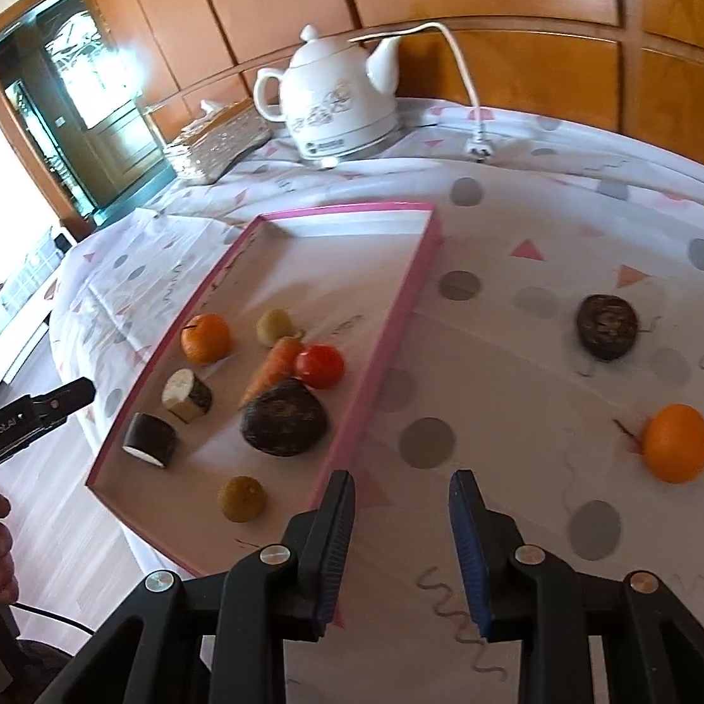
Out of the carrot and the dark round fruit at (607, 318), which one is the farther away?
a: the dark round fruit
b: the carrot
b: the carrot

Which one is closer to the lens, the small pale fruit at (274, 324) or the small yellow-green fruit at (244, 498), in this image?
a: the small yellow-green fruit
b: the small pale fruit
a: the small yellow-green fruit

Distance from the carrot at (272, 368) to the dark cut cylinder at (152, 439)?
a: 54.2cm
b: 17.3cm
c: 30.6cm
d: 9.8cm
d: 9.8cm

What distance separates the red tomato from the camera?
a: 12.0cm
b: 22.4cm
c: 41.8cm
b: 22.4cm

